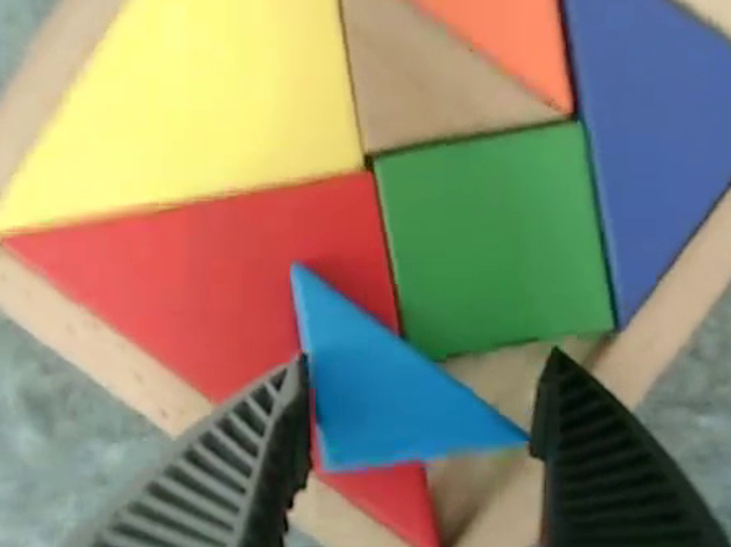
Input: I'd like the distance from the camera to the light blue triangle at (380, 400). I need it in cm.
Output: 11.9
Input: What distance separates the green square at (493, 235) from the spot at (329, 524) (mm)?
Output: 57
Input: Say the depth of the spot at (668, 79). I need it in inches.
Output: 4.6
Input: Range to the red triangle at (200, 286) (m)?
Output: 0.125
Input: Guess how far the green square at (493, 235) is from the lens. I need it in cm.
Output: 12.1
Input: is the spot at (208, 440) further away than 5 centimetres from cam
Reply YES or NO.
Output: YES
